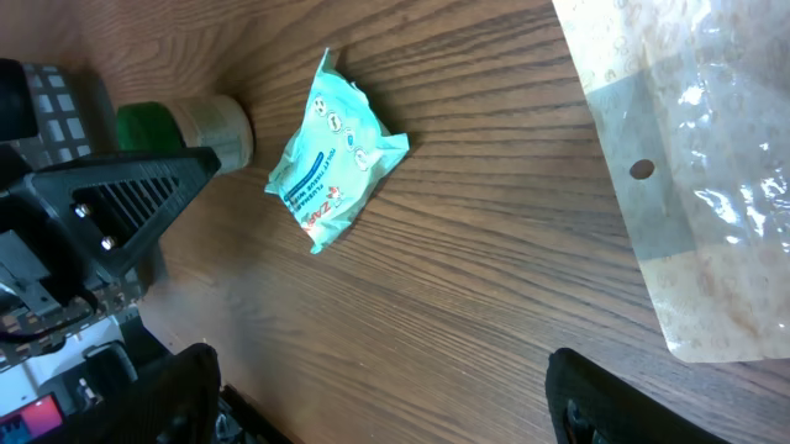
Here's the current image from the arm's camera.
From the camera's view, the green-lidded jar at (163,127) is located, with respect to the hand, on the left.
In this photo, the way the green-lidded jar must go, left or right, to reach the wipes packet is right.
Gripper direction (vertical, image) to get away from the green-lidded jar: down.
